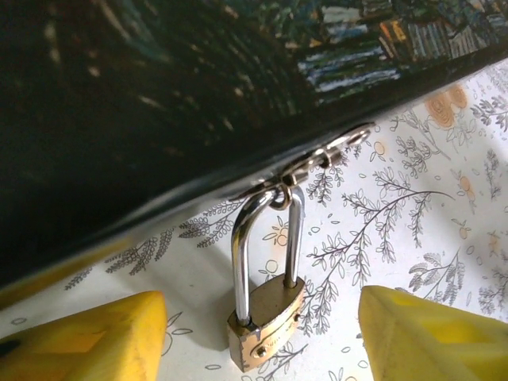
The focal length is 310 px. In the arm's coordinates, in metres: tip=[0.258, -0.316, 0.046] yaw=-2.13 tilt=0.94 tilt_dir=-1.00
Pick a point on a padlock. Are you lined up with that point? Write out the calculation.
Padlock: at (266, 327)
Where the gripper would land if it went straight down: (252, 304)
Error right in the image ≈ 0.004 m
Error up in the image ≈ -0.006 m
Image right, in the arm's axes = (cos(yaw), sin(yaw)) = (cos(-2.13), sin(-2.13)) = (-0.531, -0.848)
Image up, in the arm's axes = (-sin(yaw), cos(yaw)) = (0.848, -0.531)
Move = error right * image right + error up * image up = 0.004 * (-0.531, -0.848) + (-0.006) * (0.848, -0.531) = (-0.007, 0.000) m
New position = tip + move = (0.258, -0.316) + (-0.007, 0.000) = (0.251, -0.316) m
Length of the move = sqrt((-0.007)^2 + 0.000^2) = 0.007 m
Lined up (within 0.02 m)? 0.007 < 0.02, so yes
